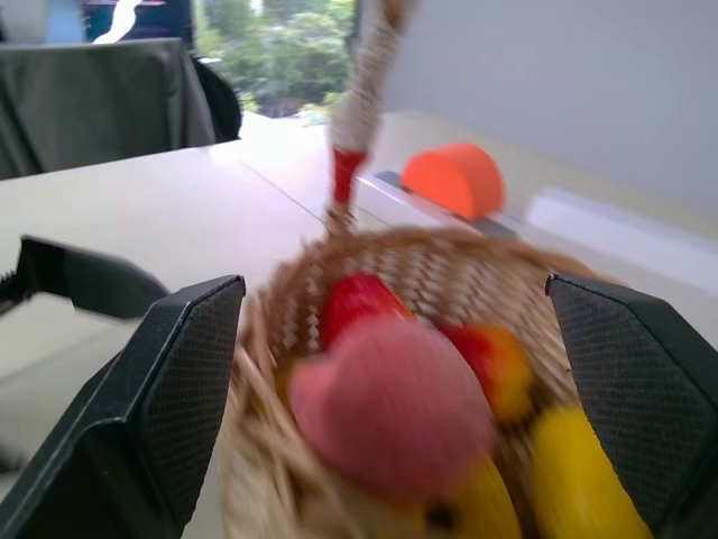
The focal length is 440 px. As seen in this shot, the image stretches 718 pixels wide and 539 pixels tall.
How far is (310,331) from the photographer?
22.6 cm

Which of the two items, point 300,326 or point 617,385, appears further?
point 300,326

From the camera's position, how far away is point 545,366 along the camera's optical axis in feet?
0.82

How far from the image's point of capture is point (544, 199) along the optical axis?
361 mm

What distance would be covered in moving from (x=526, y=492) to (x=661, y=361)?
162 mm

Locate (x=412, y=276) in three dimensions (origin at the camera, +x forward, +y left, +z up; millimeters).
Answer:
(268, -36, -5)

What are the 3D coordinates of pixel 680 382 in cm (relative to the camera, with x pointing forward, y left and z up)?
(6.2, -4.6, -1.6)

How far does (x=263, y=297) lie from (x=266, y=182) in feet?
1.28

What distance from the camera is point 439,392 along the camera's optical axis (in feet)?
0.43

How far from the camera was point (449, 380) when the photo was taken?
0.445 ft

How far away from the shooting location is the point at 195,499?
0.236ft

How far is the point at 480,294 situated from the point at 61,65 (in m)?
0.99

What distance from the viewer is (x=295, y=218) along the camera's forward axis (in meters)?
0.48

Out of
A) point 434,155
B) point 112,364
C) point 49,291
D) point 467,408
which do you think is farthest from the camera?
point 434,155

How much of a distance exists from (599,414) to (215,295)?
0.08m

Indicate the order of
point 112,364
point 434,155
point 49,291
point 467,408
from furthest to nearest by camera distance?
point 434,155 → point 49,291 → point 467,408 → point 112,364

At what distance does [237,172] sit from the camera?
579 millimetres

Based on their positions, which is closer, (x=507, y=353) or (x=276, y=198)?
(x=507, y=353)

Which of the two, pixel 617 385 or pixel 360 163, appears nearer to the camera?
pixel 617 385

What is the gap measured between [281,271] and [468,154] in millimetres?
297

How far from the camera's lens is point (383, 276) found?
0.864ft

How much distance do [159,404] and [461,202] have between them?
393 mm

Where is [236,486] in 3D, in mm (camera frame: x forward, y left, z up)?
(142, 38, -71)
